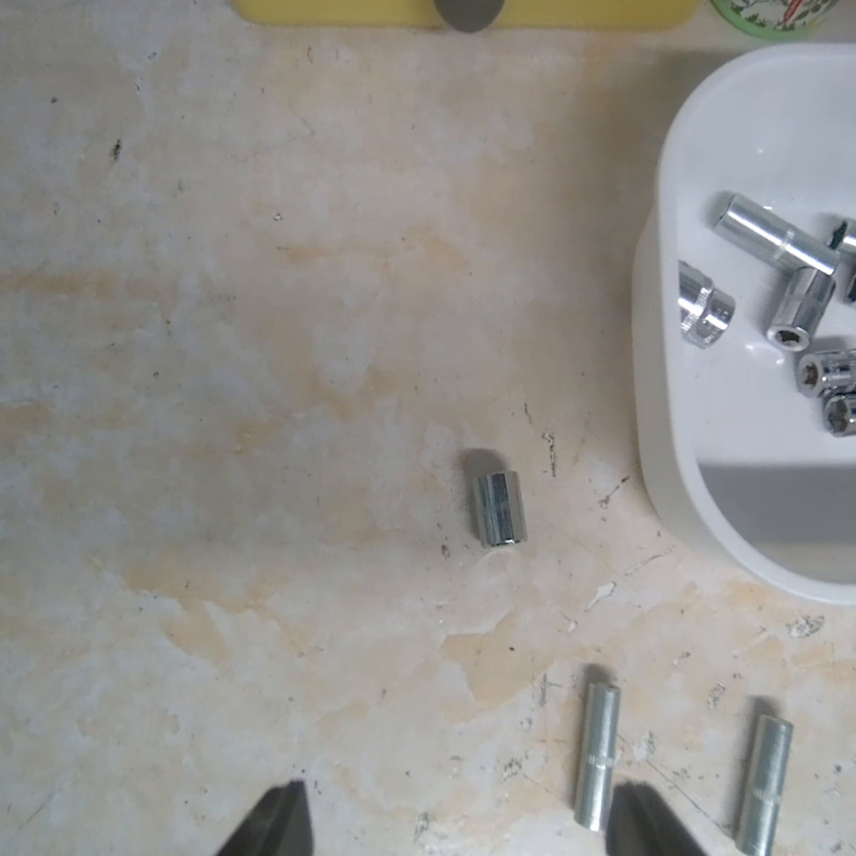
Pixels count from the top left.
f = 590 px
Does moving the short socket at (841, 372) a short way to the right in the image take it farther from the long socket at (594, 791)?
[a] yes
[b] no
a
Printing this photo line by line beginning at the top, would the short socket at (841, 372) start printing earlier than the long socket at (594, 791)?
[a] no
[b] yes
b
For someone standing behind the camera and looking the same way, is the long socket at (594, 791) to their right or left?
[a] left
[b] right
b
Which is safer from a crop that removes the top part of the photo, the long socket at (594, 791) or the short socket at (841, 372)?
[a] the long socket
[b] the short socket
a
